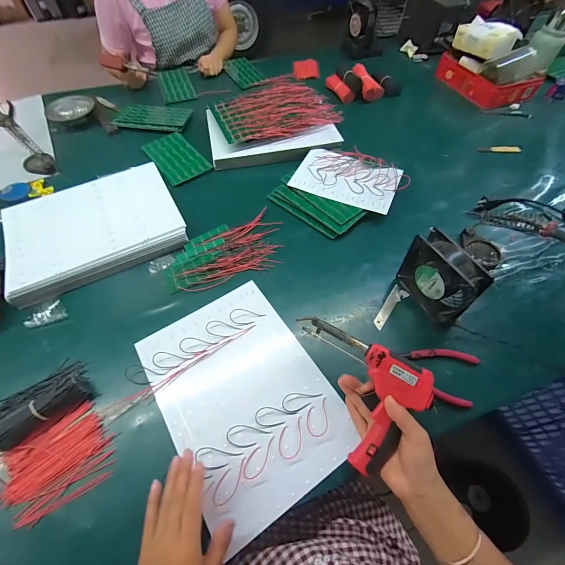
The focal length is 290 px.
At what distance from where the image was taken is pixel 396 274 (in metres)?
0.554

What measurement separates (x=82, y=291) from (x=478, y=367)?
700mm

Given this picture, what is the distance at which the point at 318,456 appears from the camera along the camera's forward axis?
395mm

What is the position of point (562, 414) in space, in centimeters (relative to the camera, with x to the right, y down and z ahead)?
(75.1, 35.5, 79.1)

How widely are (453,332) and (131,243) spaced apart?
24.06 inches

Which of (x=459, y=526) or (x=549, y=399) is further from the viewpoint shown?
(x=549, y=399)

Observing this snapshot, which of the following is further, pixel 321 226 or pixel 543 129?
pixel 543 129

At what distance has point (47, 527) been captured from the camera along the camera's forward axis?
0.358 m

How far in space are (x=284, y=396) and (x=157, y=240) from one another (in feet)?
1.257

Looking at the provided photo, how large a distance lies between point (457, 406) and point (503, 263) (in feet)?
1.035

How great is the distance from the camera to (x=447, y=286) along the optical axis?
45.0 centimetres

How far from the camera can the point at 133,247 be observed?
0.568m

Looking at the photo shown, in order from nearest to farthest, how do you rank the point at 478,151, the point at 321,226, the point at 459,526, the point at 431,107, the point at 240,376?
the point at 459,526 < the point at 240,376 < the point at 321,226 < the point at 478,151 < the point at 431,107

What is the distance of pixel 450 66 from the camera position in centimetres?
91.0

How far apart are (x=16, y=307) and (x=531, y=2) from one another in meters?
1.803

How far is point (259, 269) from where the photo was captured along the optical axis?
57.5cm

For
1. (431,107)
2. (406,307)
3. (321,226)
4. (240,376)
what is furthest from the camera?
(431,107)

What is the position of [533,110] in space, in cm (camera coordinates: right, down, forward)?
(71.2, -48.9, 83.7)

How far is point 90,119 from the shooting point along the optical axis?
2.720ft

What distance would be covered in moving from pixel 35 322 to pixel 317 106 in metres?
0.814

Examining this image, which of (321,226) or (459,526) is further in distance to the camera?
(321,226)

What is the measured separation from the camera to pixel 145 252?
22.82 inches

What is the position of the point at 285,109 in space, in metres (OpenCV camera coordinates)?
(0.007, -0.444, 0.757)
